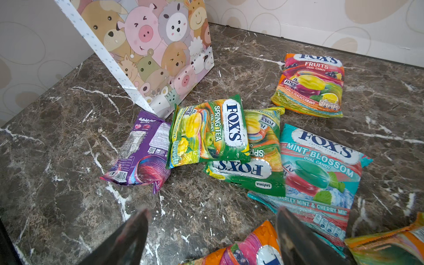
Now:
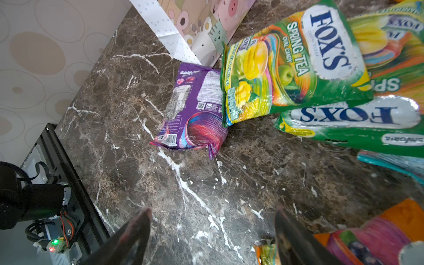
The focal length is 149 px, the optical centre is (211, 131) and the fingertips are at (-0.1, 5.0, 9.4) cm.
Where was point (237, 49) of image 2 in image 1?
[184, 113]
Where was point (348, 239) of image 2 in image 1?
[234, 248]
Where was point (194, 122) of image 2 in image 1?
[143, 163]
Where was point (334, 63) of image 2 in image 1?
[234, 137]
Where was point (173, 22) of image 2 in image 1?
[137, 88]
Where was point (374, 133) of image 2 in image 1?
[252, 180]
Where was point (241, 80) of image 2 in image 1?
[183, 136]
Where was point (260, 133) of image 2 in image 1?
[194, 174]
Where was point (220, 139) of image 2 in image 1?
[163, 178]
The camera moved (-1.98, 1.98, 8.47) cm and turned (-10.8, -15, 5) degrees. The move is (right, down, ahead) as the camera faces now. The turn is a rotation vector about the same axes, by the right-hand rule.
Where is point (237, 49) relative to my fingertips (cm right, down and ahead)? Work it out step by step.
In image 1: (184, 113)
Lens distortion: small, but non-square pixels can throw off triangulation
Depth ~ 21.4 cm
Right of the camera ~ 3.7 cm
Down from the camera ~ -11.0 cm
Offset = (right, down, depth) - fingertips = (3.7, -11.0, 21.4) - (-0.1, 5.0, 9.4) = (3.8, -16.0, 12.0) cm
Between the fingers? no
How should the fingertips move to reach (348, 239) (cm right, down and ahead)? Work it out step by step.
In image 1: (234, 248)
Lens distortion: small
Corrected for the turn = (234, 248) rotated by (10.8, 15, -5) degrees = (280, 211)
Disparity in x = 280 - 348 = -68 px
Pixels from centre = 280 - 211 = 69 px
Depth = (focal length * move right - pixels from centre * move ahead) / disparity = (149 * (-1.98) - 69 * 8.47) / (-68) = (-295.02 - 584.43) / (-68) = -879.45 / (-68) = 12.9 cm
Right of the camera ~ 11.9 cm
Down from the camera ~ 8.8 cm
Offset = (right, down, depth) - fingertips = (11.9, 8.8, 12.9) - (-0.1, 5.0, 9.4) = (12.0, 3.8, 3.5) cm
Between the fingers? no
